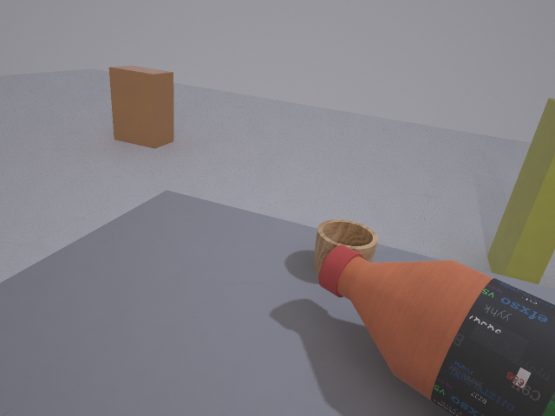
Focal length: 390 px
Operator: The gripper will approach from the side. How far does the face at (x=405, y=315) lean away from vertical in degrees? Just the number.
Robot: 25
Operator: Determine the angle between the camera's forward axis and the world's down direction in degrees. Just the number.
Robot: 65
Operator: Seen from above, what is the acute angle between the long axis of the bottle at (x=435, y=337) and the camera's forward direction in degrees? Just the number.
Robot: 49
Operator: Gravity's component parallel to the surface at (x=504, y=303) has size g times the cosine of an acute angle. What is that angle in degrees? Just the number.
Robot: 76
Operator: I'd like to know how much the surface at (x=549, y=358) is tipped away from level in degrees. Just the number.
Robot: 37
